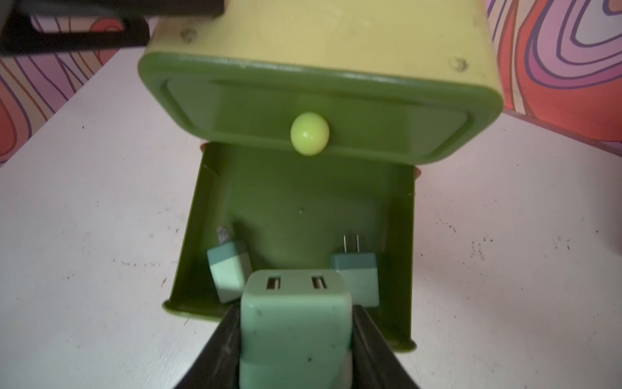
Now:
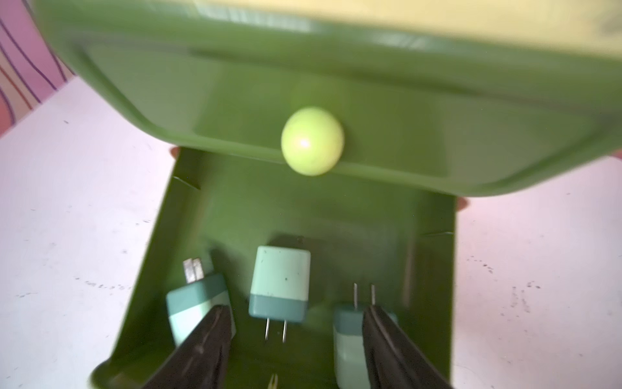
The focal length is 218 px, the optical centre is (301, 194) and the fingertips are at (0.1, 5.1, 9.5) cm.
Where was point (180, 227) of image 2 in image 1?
[208, 206]
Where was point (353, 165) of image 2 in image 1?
[338, 147]
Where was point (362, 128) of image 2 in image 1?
[342, 123]
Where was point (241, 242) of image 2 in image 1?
[257, 215]
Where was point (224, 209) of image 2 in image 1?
[242, 190]
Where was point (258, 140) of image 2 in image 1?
[273, 134]
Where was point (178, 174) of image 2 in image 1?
[206, 163]
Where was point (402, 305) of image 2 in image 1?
[380, 249]
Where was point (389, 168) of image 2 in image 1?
[362, 147]
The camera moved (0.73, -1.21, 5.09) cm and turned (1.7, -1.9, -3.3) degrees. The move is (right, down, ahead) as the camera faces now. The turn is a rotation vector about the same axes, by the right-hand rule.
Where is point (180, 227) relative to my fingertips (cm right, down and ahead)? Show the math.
Match in image 1: (208, 206)
Lens distortion: small
Without the rotation = (208, 206) rotated by (-1.7, 1.9, 3.3) degrees = (216, 207)
Parallax in x = 216 - 180 = 36 px
Pixels from centre = 216 - 301 = -85 px
Depth = (focal length · move right - pixels from centre · move ahead) / parallax = (218 · 0.73 - (-85) · 5.09) / 36 = (159.14 - (-432.65)) / 36 = 591.79 / 36 = 16.4 cm
Right of the camera ≈ -9.1 cm
Down from the camera ≈ 2.3 cm
From the fingertips = (right, down, depth) - fingertips = (-9.1, 2.3, 16.4) - (0.1, 5.1, 9.5) = (-9.2, -2.8, 6.9) cm
Would the fingertips close on that exact spot? no
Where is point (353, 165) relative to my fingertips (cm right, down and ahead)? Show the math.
Match in image 1: (338, 147)
Lens distortion: small
Without the rotation = (338, 147) rotated by (-1.7, 1.9, 3.3) degrees = (348, 156)
Parallax in y = 156 - 165 = -9 px, too small to triangulate
Estimated depth ≈ 10.8 cm
Right of the camera = (x - centre x) · depth / focal length = (353 - 301) · 10.8 / 218 = 2.6 cm
Down from the camera = (y - centre y) · depth / focal length = (165 - 194) · 10.8 / 218 = -1.4 cm
From the fingertips = (right, down, depth) - fingertips = (2.6, -1.4, 10.8) - (0.1, 5.1, 9.5) = (2.5, -6.5, 1.3) cm
Would the fingertips close on that exact spot? no
